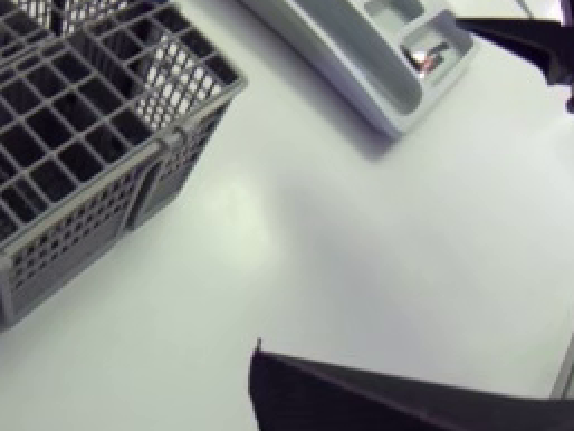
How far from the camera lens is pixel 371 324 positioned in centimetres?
36.9

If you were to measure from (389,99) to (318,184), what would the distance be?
0.151 m

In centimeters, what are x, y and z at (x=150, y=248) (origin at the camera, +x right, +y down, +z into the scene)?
(-8.7, 2.2, 31.5)

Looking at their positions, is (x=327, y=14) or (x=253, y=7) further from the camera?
(x=327, y=14)

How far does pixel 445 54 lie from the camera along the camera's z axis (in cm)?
60.0

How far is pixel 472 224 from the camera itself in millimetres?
475

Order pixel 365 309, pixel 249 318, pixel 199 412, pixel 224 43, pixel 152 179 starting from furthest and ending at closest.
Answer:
pixel 224 43, pixel 365 309, pixel 249 318, pixel 199 412, pixel 152 179

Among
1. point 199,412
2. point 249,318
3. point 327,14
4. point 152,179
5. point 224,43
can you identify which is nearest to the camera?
point 152,179

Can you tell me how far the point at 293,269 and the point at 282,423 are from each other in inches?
10.44

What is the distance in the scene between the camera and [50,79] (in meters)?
0.204

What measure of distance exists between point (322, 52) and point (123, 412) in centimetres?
32.9

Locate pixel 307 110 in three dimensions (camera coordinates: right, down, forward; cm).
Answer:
(2.0, -9.0, 43.7)

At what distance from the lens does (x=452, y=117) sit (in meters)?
0.542

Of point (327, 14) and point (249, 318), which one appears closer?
point (249, 318)

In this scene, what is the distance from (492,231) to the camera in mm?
487

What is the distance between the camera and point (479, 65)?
2.096 ft

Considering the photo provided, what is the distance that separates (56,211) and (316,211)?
9.44 inches

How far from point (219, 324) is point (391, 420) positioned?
0.848 feet

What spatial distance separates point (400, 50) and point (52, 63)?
419mm

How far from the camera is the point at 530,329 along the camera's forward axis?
0.460 m

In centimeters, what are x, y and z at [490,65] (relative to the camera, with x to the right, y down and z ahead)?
(30.1, -20.3, 65.8)

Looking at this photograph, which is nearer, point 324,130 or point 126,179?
point 126,179

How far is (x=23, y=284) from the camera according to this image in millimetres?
206
